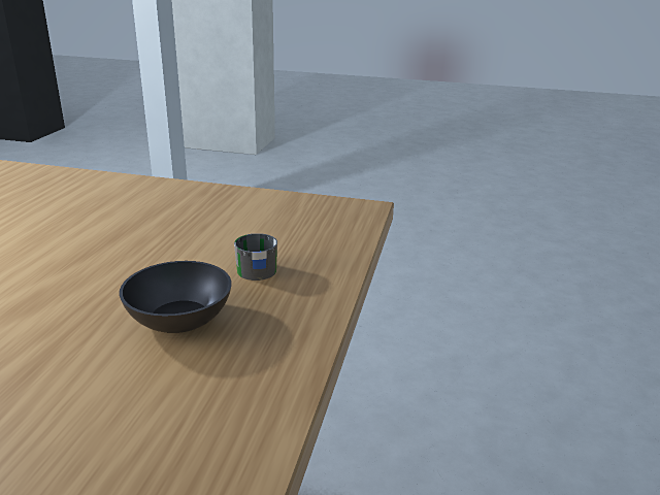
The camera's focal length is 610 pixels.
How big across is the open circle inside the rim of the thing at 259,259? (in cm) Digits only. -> 4.6
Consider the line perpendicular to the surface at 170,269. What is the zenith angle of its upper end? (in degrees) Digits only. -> 73
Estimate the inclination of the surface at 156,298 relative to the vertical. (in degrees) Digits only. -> 47
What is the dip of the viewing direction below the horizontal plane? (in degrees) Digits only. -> 27
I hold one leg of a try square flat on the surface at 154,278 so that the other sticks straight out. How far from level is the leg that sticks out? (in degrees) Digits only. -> 23
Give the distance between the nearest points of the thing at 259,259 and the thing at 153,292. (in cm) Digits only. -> 4.6
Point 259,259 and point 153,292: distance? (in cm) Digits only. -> 11.9
